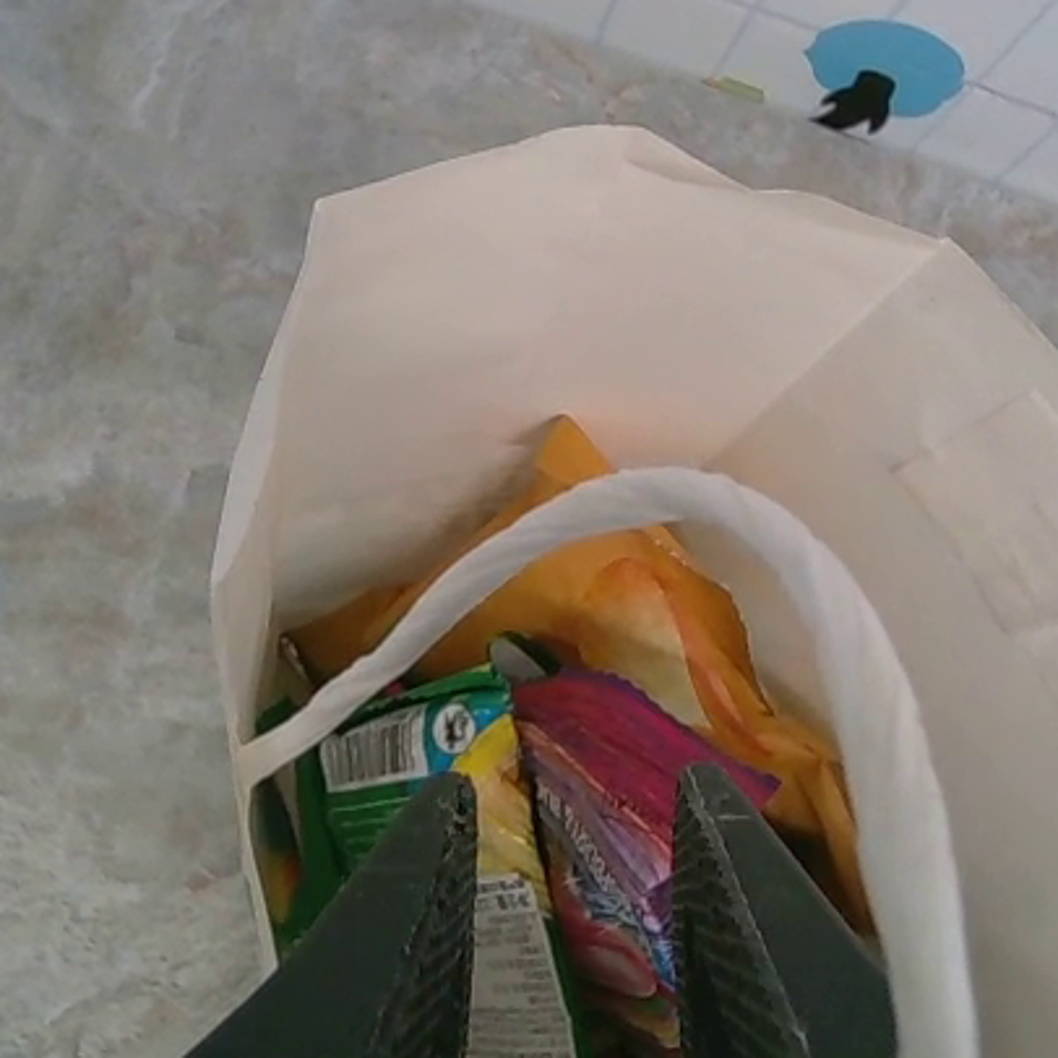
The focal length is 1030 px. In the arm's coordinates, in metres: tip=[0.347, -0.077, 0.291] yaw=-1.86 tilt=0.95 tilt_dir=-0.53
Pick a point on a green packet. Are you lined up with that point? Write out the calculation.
Green packet: at (353, 783)
Where the gripper would land if lowered straight down: (302, 906)
Error right in the picture ≈ 0.001 m
Error up in the picture ≈ 0.025 m
Picture right, in the arm's axes = (cos(yaw), sin(yaw)) = (cos(-1.86), sin(-1.86)) = (-0.285, -0.958)
Picture up, in the arm's axes = (-sin(yaw), cos(yaw)) = (0.958, -0.285)
Move = error right · picture right + error up · picture up = 0.001 · (-0.285, -0.958) + 0.025 · (0.958, -0.285) = (0.024, -0.008) m
Goal = tip + move = (0.347, -0.077) + (0.024, -0.008) = (0.371, -0.085) m
Length of the move = √(0.024² + (-0.008)²) = 0.025 m
Lined up (within 0.02 m)? 0.025 ≥ 0.02, so no
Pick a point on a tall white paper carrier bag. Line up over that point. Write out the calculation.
Tall white paper carrier bag: at (978, 587)
Where the gripper would land if lowered straight down: (302, 906)
Error right in the picture ≈ 0.105 m
Error up in the picture ≈ 0.052 m
Picture right, in the arm's axes = (cos(yaw), sin(yaw)) = (cos(-1.86), sin(-1.86)) = (-0.285, -0.958)
Picture up, in the arm's axes = (-sin(yaw), cos(yaw)) = (0.958, -0.285)
Move = error right · picture right + error up · picture up = 0.105 · (-0.285, -0.958) + 0.052 · (0.958, -0.285) = (0.020, -0.115) m
Goal = tip + move = (0.347, -0.077) + (0.020, -0.115) = (0.367, -0.192) m
Length of the move = √(0.020² + (-0.115)²) = 0.117 m
Lined up before the move (within 0.02 m)? 0.117 ≥ 0.02, so no
